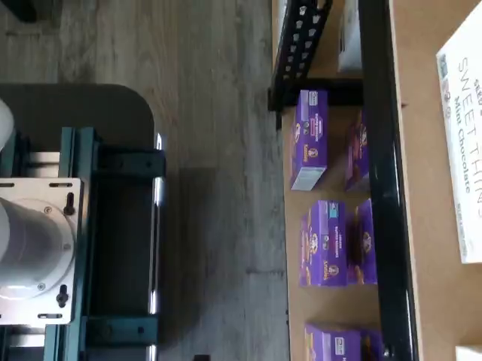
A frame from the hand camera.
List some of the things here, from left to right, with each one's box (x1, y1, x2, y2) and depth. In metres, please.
- black metal shelf bracket: [268, 0, 363, 129]; 0.728 m
- purple snack box: [290, 90, 328, 190]; 0.776 m
- purple snack box: [300, 201, 347, 287]; 0.733 m
- purple snack box: [305, 324, 362, 361]; 0.719 m
- white box: [338, 0, 362, 72]; 0.968 m
- purple snack box: [346, 111, 370, 191]; 0.867 m
- purple snack box: [346, 199, 377, 284]; 0.815 m
- black metal shelf bracket: [359, 0, 419, 361]; 0.314 m
- purple snack box: [361, 329, 383, 361]; 0.790 m
- white box: [437, 3, 482, 263]; 0.280 m

